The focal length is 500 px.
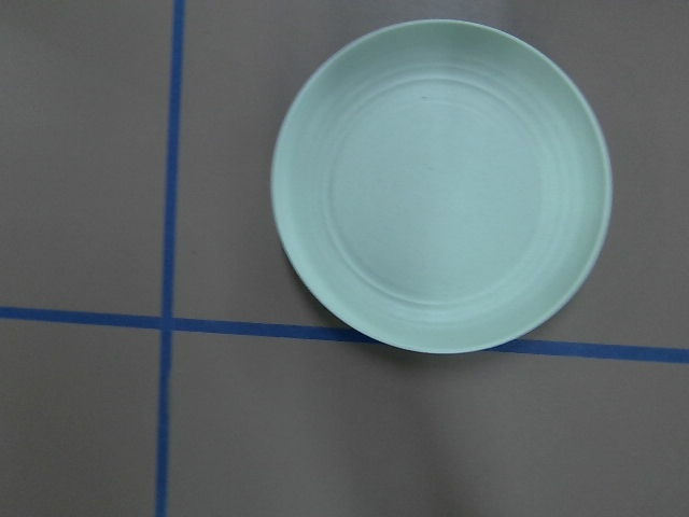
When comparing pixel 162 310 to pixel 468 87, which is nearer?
pixel 468 87

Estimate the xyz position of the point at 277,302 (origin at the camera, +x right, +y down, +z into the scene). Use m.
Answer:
(-0.053, 0.035, 0.387)

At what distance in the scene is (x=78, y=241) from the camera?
0.411 metres

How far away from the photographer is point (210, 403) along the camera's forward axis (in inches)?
15.45

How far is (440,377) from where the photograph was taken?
368 mm

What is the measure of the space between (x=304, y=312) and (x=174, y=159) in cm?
16.2

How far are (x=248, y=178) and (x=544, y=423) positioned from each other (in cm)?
28.8

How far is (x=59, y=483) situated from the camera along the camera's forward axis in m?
0.410

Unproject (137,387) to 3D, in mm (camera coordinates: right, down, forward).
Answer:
(-168, 106, 402)

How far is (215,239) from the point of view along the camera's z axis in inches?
15.54

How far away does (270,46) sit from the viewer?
0.392 metres

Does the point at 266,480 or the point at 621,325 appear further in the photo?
the point at 266,480

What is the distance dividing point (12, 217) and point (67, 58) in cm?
14.1

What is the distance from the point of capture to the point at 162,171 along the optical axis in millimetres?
402

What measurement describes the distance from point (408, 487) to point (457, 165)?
24.2 centimetres

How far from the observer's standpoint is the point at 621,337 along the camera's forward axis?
35.2 cm

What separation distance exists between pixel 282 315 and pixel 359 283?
6.8 centimetres

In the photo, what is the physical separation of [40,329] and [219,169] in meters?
0.203

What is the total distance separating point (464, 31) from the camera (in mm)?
350

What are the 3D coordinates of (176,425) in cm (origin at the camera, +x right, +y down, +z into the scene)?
(-13.5, 13.5, 39.6)

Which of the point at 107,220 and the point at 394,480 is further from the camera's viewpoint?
the point at 107,220
